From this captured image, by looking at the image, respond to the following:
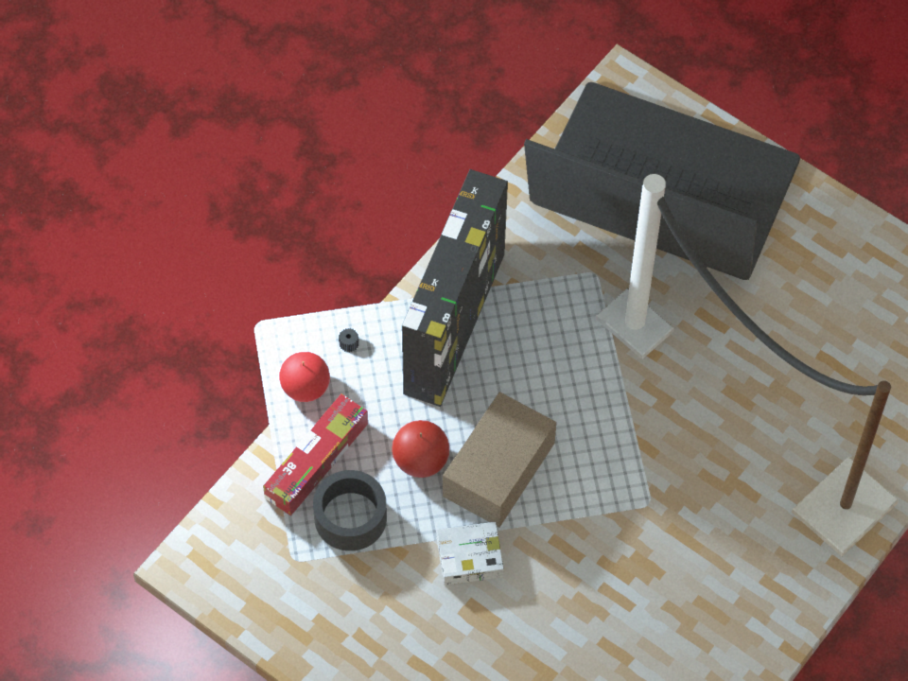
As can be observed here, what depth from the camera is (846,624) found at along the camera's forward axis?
4115mm

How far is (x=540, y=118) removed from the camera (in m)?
4.59

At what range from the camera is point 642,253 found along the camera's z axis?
11.398 ft

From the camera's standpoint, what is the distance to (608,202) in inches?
143.66

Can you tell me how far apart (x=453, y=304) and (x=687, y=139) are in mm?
563

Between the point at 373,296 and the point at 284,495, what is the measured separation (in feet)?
3.15

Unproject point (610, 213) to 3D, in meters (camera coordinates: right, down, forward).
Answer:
(0.227, -0.184, 3.684)

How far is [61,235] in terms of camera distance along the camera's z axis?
4.46 meters

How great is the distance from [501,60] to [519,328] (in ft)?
3.60

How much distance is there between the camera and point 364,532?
3.46 metres

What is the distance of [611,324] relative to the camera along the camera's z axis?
3661 millimetres

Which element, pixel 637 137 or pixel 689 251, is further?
pixel 637 137

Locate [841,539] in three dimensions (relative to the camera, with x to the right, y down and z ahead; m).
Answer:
(0.532, 0.274, 3.498)

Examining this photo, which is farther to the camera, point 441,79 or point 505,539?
point 441,79

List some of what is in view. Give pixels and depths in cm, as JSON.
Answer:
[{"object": "box", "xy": [498, 459], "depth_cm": 349.5}]

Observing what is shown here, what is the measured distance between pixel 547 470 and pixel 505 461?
93mm

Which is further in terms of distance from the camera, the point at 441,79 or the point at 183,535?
the point at 441,79

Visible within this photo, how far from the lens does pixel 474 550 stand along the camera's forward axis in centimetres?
347.3
